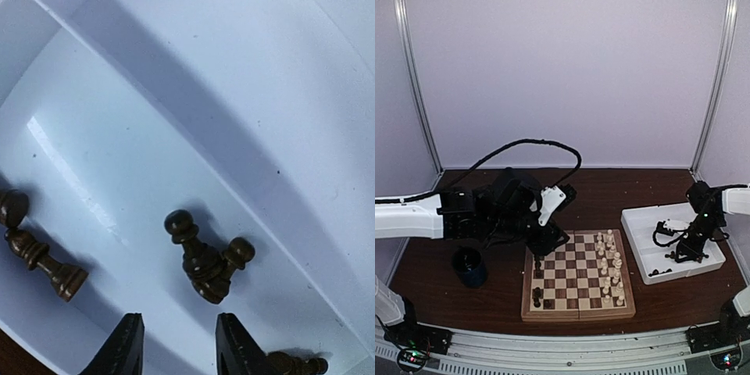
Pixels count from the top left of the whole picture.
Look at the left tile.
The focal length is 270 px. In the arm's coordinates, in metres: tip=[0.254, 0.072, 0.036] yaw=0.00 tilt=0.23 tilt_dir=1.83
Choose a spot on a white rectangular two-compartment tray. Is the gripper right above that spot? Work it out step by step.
White rectangular two-compartment tray: pixel (117, 156)
Spot straight below the gripper: (182, 296)
Error right in the image ~ -0.024 m
Error up in the image ~ 0.063 m
Image right, in the arm's axes = (cos(yaw), sin(yaw)) = (cos(0.00), sin(0.00)) = (1.000, 0.000)
Image up, in the arm's axes = (-sin(yaw), cos(yaw)) = (0.000, 1.000)
Move = error right * image right + error up * image up = -0.024 * (1.000, 0.000) + 0.063 * (0.000, 1.000) = (-0.024, 0.063) m
New position = tip + move = (0.254, 0.072) + (-0.024, 0.063) = (0.230, 0.135) m
Distance to move = sqrt((-0.024)**2 + 0.063**2) = 0.067 m
Lined up (within 0.02 m)? 0.067 >= 0.02, so no
